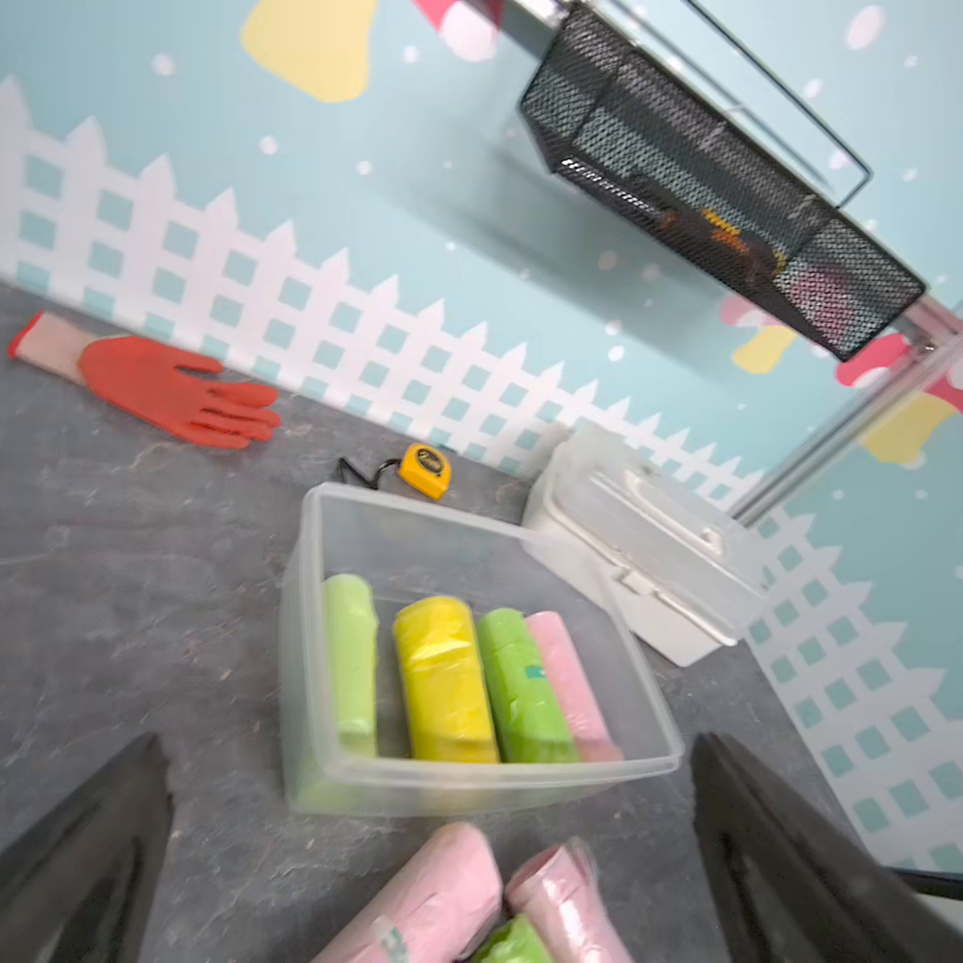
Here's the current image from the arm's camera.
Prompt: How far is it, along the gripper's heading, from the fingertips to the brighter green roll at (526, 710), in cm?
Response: 23.3 cm in the pointing direction.

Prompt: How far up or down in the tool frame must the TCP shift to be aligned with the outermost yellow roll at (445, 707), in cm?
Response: It's 22.1 cm down in the gripper's frame.

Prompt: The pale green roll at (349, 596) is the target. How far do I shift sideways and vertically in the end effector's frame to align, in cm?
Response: It's 5.5 cm left and 17.2 cm down in the gripper's frame.

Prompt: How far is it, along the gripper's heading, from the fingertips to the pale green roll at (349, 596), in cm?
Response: 25.3 cm in the pointing direction.

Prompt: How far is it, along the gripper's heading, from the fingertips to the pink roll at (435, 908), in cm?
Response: 9.6 cm in the pointing direction.

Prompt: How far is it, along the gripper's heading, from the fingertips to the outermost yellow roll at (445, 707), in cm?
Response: 20.1 cm in the pointing direction.

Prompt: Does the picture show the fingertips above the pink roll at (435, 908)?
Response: Yes.

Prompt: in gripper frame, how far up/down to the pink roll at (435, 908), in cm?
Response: The up/down offset of the pink roll at (435, 908) from the tool axis, in the gripper's frame, is 24.1 cm down.

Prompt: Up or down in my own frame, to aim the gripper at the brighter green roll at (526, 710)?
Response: Move down.

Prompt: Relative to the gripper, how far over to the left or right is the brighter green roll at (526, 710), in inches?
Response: Looks like 3.2 in right.

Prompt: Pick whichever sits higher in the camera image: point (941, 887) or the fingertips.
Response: The fingertips are higher in the camera image.

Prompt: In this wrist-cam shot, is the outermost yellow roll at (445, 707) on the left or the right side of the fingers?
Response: For the outermost yellow roll at (445, 707), it's right.

